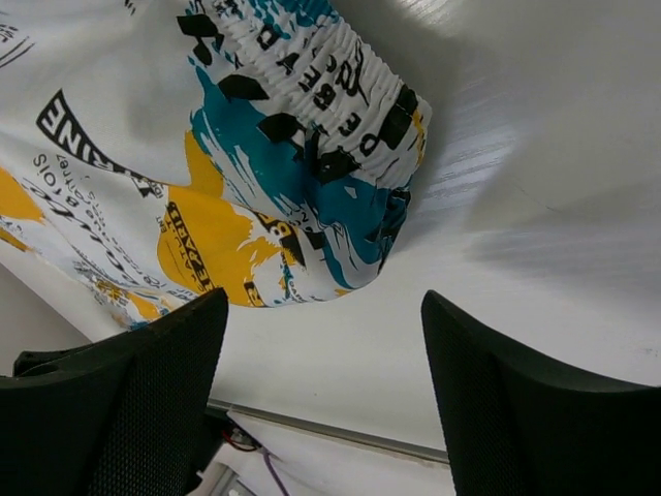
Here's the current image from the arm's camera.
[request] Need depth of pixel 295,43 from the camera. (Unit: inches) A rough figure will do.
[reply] 4
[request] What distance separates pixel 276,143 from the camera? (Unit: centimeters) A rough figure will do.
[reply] 11
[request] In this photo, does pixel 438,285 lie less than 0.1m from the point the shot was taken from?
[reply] No
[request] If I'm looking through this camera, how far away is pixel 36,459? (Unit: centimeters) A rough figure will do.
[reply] 6
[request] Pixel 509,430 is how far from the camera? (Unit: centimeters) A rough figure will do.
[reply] 7
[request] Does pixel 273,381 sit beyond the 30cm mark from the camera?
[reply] Yes
